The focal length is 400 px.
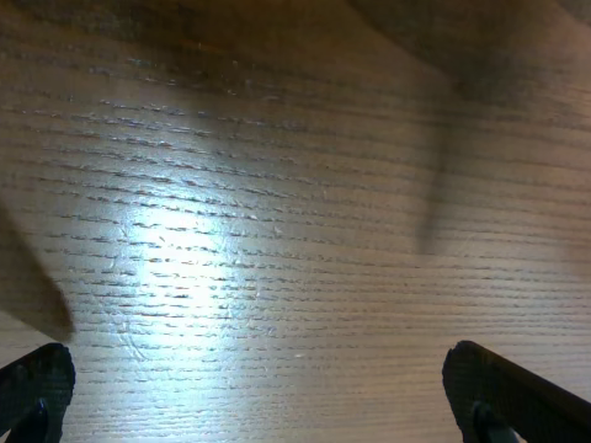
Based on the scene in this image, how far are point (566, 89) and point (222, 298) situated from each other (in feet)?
0.317

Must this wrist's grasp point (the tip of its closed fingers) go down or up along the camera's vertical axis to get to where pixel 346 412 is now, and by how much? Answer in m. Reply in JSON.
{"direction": "down", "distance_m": 0.037}

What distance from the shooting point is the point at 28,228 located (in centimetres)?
7.8

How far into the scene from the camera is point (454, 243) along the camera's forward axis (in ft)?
0.380

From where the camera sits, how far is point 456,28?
82mm

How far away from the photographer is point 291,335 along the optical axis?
0.118 m

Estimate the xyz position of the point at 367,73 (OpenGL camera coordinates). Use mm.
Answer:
(14, 30, -82)

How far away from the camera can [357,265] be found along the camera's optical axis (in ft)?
0.361

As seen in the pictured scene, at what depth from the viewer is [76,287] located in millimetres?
89

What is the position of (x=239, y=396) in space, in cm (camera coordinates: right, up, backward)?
(-1.8, -5.7, -12.7)

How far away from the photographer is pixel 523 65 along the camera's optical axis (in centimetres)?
9.1

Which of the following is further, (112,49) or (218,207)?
(218,207)

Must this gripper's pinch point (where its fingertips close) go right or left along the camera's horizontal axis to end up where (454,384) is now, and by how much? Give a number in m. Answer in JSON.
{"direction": "right", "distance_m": 0.047}

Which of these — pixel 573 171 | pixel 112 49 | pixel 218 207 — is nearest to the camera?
pixel 112 49

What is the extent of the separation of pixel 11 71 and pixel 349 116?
64 mm

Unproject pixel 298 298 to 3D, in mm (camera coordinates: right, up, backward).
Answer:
(1, -21, -111)

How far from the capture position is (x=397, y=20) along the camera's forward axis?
7.8 centimetres

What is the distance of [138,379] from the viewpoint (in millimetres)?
111

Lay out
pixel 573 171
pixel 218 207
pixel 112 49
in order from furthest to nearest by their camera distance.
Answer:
pixel 573 171 → pixel 218 207 → pixel 112 49

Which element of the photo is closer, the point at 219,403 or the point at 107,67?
the point at 107,67

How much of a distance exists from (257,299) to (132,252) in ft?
0.116

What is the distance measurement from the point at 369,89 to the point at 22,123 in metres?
0.067

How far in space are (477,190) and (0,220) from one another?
111 millimetres

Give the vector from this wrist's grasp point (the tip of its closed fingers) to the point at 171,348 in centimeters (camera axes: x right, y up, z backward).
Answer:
(-2.5, -0.1, -1.3)

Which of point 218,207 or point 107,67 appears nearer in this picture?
point 107,67

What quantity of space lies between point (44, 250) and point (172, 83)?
1.81 inches

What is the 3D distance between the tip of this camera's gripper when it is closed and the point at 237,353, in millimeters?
23
